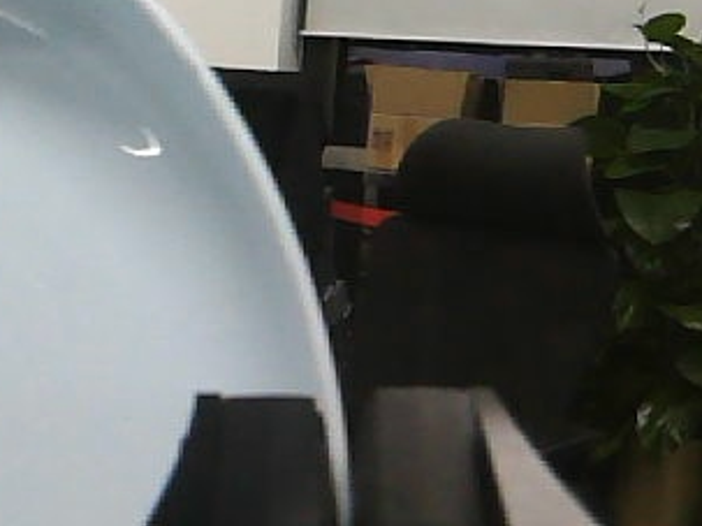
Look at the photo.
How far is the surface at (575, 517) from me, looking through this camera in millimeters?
approx. 92 mm
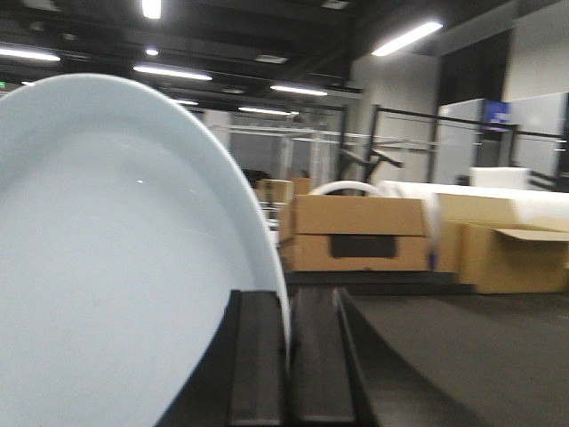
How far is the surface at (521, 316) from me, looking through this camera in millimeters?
approx. 1272 mm
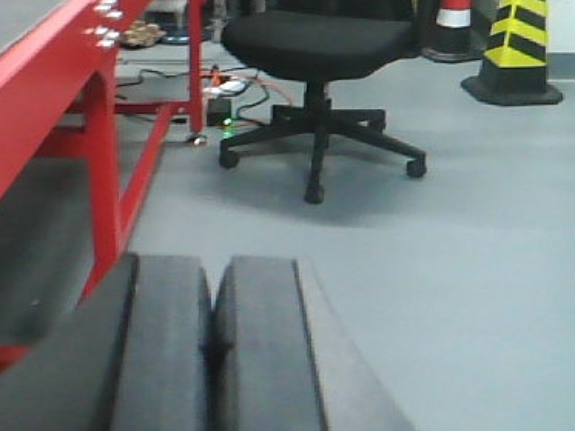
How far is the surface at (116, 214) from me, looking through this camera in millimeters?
approx. 1239 mm
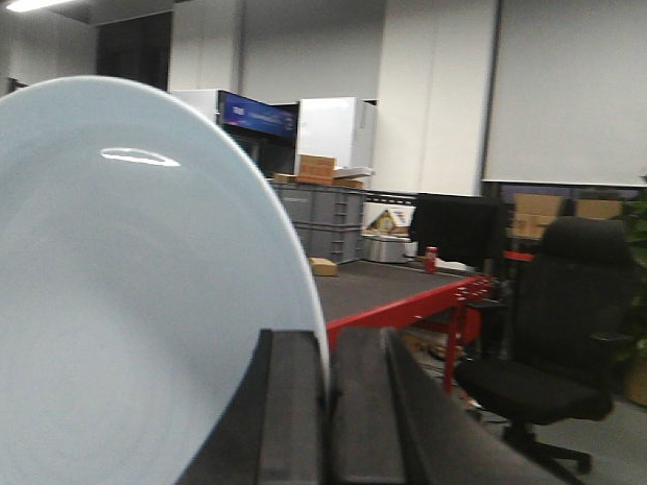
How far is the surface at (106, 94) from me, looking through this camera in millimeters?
approx. 152 mm
